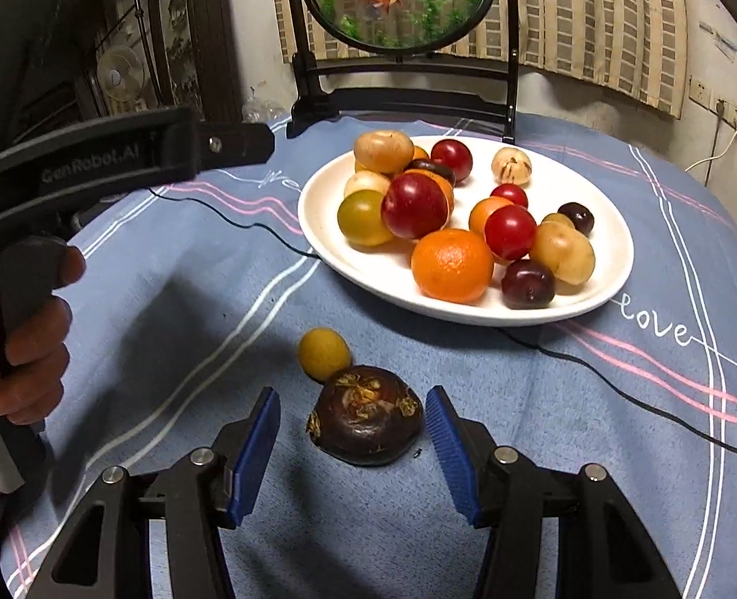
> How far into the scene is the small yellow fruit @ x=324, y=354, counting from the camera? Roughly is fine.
0.15m
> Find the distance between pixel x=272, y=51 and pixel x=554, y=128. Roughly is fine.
1.33m
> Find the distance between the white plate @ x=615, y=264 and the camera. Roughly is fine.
0.16m
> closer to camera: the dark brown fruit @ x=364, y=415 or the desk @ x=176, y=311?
The dark brown fruit
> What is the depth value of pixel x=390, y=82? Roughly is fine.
1.00m
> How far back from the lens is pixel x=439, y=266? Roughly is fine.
0.16m
